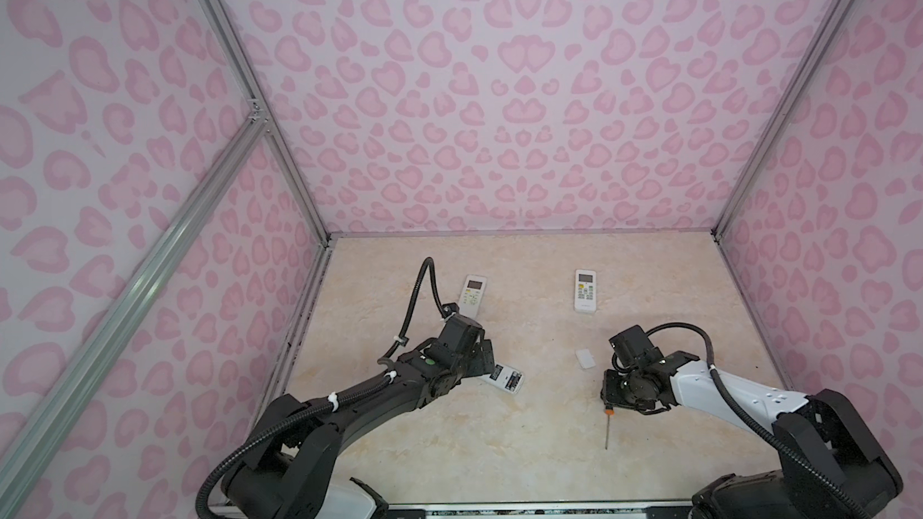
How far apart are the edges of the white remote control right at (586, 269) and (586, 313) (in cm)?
12.5
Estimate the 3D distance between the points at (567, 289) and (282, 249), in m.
0.742
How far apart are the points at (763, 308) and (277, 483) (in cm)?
114.3
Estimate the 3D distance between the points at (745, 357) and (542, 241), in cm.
58.9
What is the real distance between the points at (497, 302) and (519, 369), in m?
0.195
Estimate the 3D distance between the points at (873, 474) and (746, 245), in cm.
82.3
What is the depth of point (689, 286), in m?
1.114
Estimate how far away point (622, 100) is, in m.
0.966
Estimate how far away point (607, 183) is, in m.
1.141
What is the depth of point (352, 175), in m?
1.100
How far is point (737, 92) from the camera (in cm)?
94.8
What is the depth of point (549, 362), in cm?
96.9
